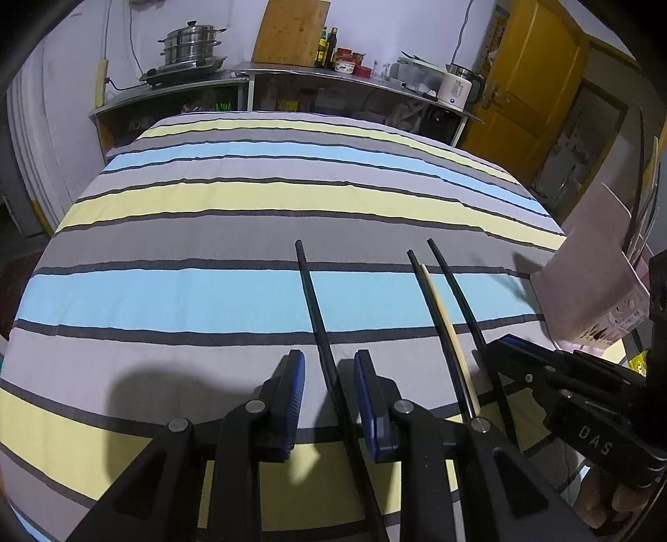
Ranking point [492, 189] and point [533, 242] by depth, the farther comes out as point [492, 189].
Point [444, 185] and point [372, 435] sit about 30.7 cm from each other.
The distance of point [417, 81] from point [505, 171] is about 94.9 cm.
Seen from the camera, point [505, 171] lies at a depth of 45.7 cm.
In this image, the depth of point [444, 185] is roughly 28.2 cm.
